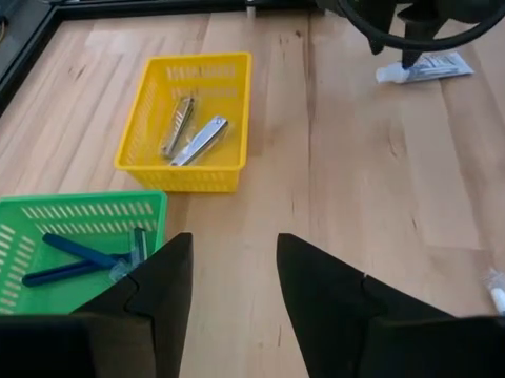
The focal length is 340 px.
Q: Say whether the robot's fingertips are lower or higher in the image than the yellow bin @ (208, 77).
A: The robot's fingertips are lower in the image.
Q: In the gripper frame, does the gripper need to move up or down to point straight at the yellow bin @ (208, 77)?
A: Move up.
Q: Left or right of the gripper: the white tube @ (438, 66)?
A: The answer is right.
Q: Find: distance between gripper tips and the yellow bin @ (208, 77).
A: I'd put it at 11.9 in.
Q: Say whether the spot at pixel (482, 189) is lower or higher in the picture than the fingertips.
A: The spot at pixel (482, 189) is higher in the picture.
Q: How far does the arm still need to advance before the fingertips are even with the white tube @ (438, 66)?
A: 11.7 in or so.
